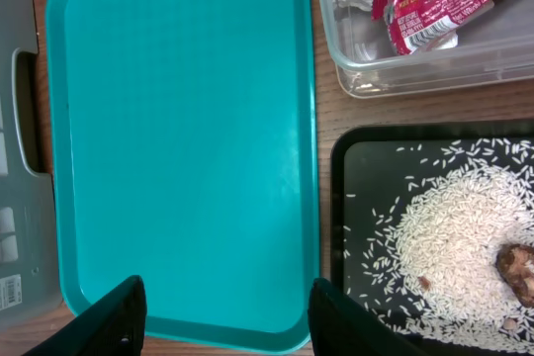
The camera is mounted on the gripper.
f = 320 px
left/right + up/down from the tool axis to the teal tray at 181,78
Reply in plain English.
Lining up the fingers on the teal tray at 181,78 means moving them 0.048 m to the left and 0.025 m up.
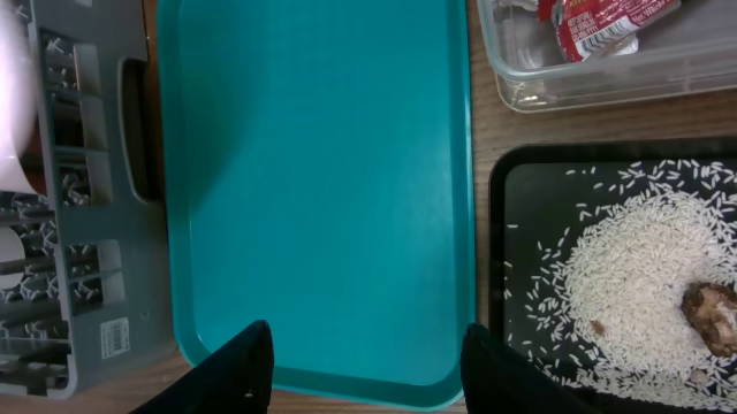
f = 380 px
left/right + up/down from the tool axis to the teal tray at 316,99
Reply in plain English.
Lining up the fingers on the teal tray at 316,99 means moving them 0.046 m to the left and 0.019 m up.
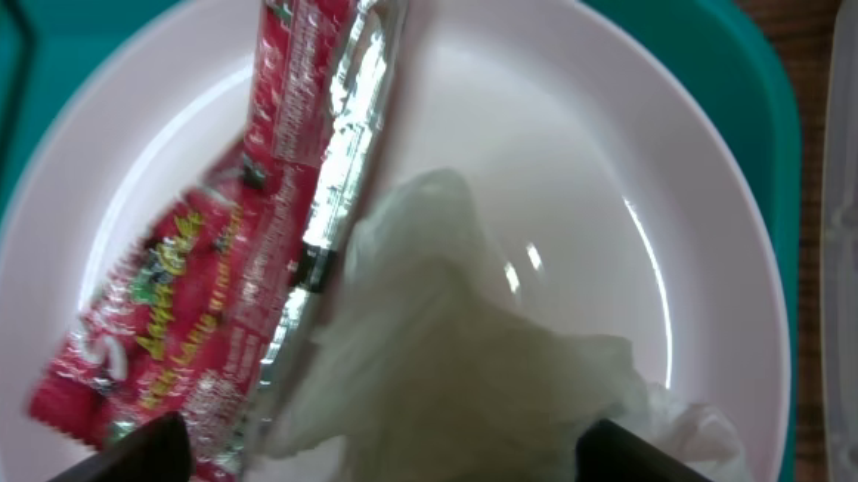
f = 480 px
left/right + up/down from the tool axis to the teal tray at 52,42
Reply in plain English.
Lining up the fingers on the teal tray at 52,42 means moving them 0.109 m to the left and 0.073 m up.
